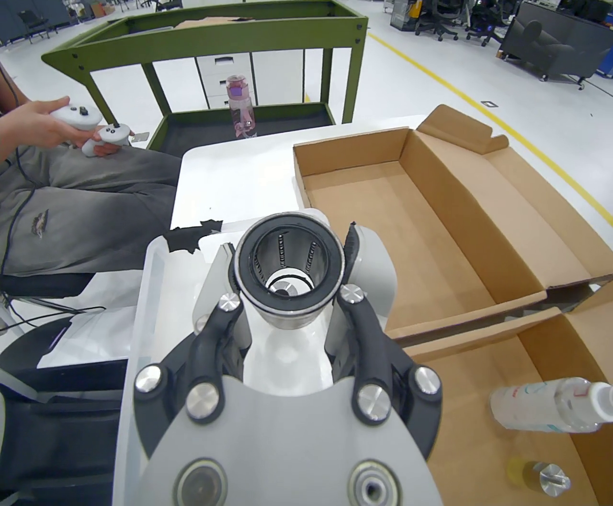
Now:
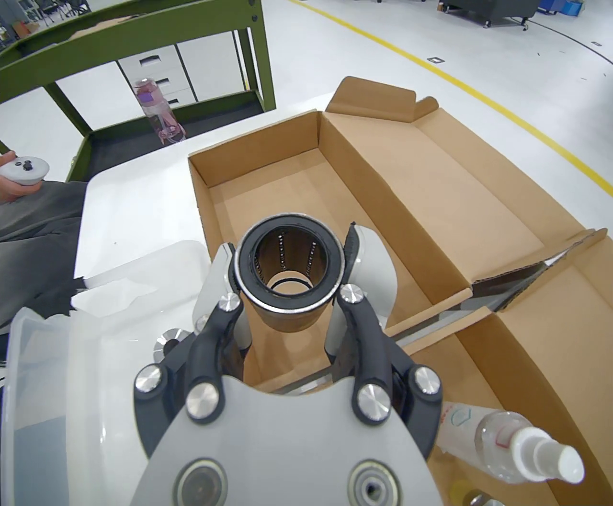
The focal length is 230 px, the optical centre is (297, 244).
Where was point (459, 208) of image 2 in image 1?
[531, 231]
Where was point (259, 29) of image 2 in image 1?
[359, 51]
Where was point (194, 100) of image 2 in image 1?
[255, 104]
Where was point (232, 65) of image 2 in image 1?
[295, 79]
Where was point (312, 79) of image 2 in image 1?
[366, 102]
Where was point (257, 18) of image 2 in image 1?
[360, 41]
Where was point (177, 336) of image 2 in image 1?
[287, 287]
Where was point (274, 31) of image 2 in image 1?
[336, 53]
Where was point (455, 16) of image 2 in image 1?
[513, 65]
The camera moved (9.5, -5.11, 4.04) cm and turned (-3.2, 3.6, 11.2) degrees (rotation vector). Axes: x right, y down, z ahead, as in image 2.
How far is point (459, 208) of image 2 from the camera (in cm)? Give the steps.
Match in image 1: (531, 231)
Lens distortion: too large to triangulate
Depth ≈ 26.1 cm
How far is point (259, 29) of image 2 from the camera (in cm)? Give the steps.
Match in image 1: (359, 51)
Lens distortion: too large to triangulate
Depth ≈ 44.2 cm
